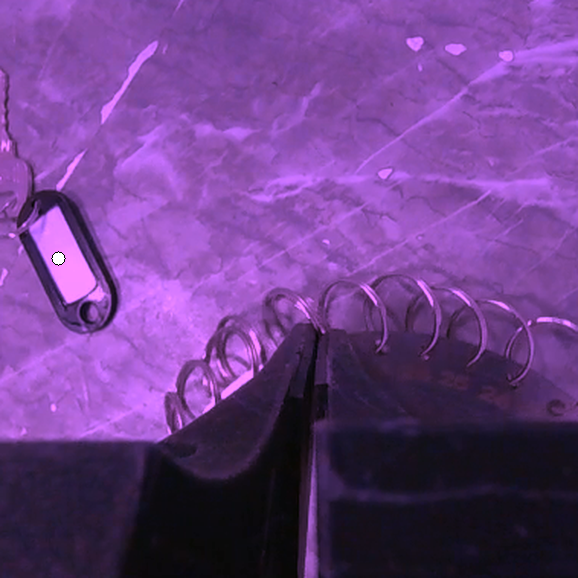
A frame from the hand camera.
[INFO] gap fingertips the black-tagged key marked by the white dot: 9.7 cm
